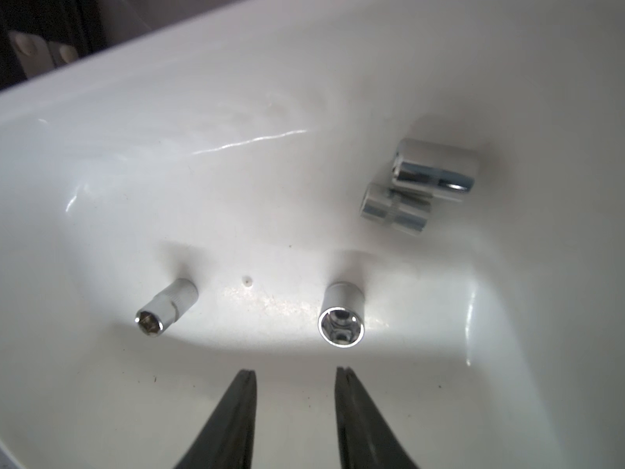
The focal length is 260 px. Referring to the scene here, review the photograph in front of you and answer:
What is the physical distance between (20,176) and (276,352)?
0.487ft

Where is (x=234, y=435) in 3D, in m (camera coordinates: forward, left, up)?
(0.066, 0.020, -0.048)

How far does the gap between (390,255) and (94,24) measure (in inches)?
6.03

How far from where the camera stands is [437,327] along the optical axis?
12.5cm

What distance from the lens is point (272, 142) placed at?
111 millimetres

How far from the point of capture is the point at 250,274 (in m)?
0.136

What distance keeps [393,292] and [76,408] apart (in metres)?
0.187

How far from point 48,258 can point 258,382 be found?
5.40 inches

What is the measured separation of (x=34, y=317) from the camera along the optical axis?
0.435 ft

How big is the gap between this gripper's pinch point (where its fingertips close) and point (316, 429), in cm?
6.0

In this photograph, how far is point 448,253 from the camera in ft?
0.370

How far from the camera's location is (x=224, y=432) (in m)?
0.064

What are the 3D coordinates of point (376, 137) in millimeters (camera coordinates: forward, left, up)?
(103, -24, 35)

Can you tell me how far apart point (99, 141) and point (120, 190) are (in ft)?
0.082

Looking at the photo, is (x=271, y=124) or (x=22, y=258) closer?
(x=271, y=124)

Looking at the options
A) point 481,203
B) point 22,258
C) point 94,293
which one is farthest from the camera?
point 94,293

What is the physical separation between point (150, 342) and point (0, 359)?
0.219 feet

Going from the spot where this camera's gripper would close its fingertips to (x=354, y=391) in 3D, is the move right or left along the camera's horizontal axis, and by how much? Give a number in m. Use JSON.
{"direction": "right", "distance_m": 0.018}

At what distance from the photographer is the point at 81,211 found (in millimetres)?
143

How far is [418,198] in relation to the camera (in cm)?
10.0

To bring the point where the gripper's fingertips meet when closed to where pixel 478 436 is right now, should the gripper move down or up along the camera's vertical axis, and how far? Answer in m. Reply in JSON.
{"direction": "down", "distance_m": 0.028}

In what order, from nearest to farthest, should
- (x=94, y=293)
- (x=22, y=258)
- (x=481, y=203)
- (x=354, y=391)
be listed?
(x=354, y=391), (x=481, y=203), (x=22, y=258), (x=94, y=293)

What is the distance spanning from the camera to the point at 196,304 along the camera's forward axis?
0.150 meters

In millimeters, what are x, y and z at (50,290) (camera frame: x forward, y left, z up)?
(140, 149, -30)

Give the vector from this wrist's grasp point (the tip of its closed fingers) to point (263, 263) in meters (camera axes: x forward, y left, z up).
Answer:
(0.037, 0.020, 0.037)

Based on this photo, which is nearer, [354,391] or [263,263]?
[354,391]

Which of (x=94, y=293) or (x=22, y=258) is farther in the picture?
(x=94, y=293)
